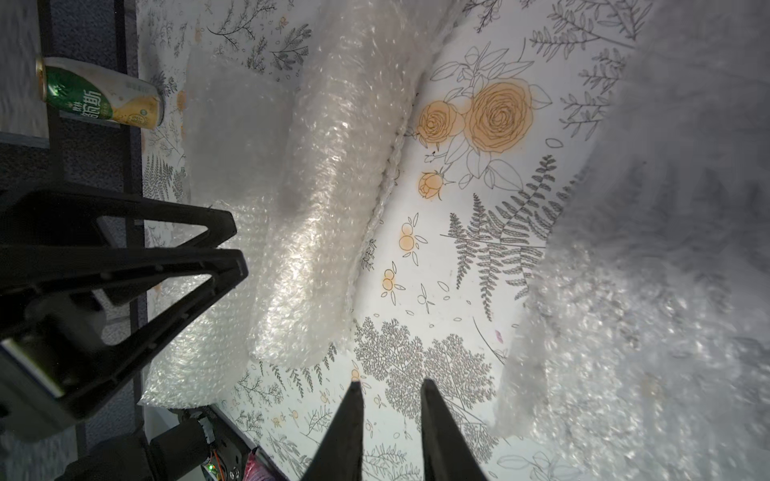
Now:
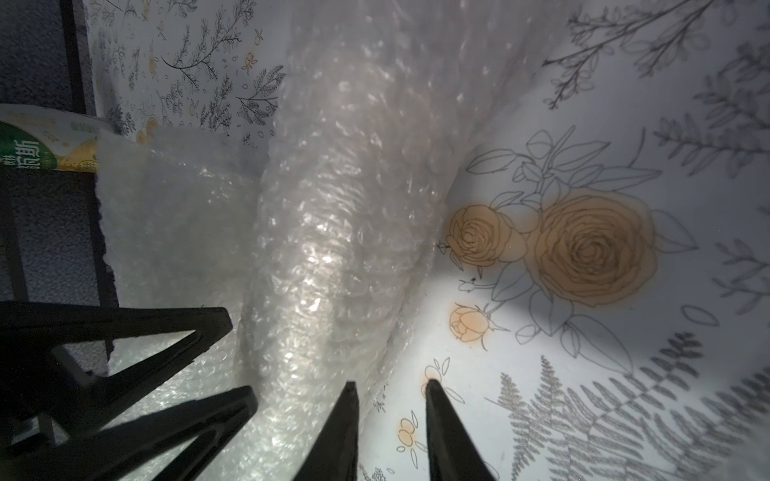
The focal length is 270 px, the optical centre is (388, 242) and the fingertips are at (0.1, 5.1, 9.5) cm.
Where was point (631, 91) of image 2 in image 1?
[518, 17]
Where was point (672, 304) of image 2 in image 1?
[541, 139]
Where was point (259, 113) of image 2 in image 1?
[288, 61]
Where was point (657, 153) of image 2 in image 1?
[531, 51]
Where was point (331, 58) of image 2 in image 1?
out of view
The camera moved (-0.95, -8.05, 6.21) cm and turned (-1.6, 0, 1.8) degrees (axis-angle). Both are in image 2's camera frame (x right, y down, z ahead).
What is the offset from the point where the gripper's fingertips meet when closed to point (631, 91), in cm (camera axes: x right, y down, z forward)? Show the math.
In image 1: (518, 17)
Lens distortion: small
Corrected for the turn = (518, 17) rotated by (1.6, 0, -1.8) degrees = (514, 0)
Shift in x = 514 - 631 = -117 px
Pixels from centre = 514 - 388 = 126 px
Depth = (focal length · move right - pixels from centre · move ahead) / shift = (270 · (-0.95) - 126 · 6.21) / (-117) = (-256.5 - 782.46) / (-117) = -1038.96 / (-117) = 8.9 cm
Right of the camera ≈ 8.0 cm
Down from the camera ≈ -4.6 cm
From the fingertips = (right, down, depth) - fingertips = (8.0, -4.6, 8.9) - (0.1, 5.1, 9.5) = (7.9, -9.7, -0.6) cm
Would closing now pinch that exact spot? no
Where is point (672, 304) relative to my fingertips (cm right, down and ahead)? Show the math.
In image 1: (541, 139)
Lens distortion: small, but non-square pixels can throw off triangulation
Estimated depth ≈ 8.9 cm
Right of the camera ≈ 9.4 cm
Down from the camera ≈ 1.9 cm
From the fingertips = (right, down, depth) - fingertips = (9.4, 1.9, 8.9) - (0.1, 5.1, 9.5) = (9.3, -3.2, -0.6) cm
Would closing now pinch that exact spot? no
